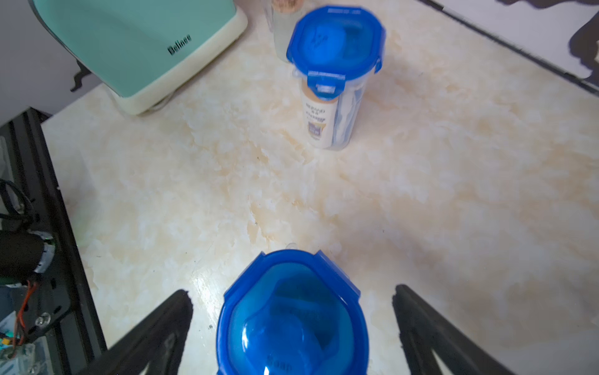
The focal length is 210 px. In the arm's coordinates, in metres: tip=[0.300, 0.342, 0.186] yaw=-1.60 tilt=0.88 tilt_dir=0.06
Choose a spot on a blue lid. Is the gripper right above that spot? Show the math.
Blue lid: at (292, 324)
Where the gripper would land: (299, 295)
Gap right in the picture ~ -0.004 m
Gap up in the picture ~ -0.014 m
Picture right, in the arm's axes = (cos(yaw), sin(yaw)) = (cos(-1.60), sin(-1.60)) = (-0.029, -1.000)
Picture up, in the arm's axes = (-sin(yaw), cos(yaw)) = (1.000, -0.029)
Move = gap right * picture right + gap up * picture up = -0.004 * (-0.029, -1.000) + (-0.014) * (1.000, -0.029) = (-0.014, 0.004) m
Target = tip + move = (0.300, 0.342) + (-0.014, 0.004) = (0.286, 0.346) m
Distance to move = sqrt((-0.014)**2 + 0.004**2) = 0.015 m
Lined up (within 0.02 m)? 0.015 < 0.02, so yes
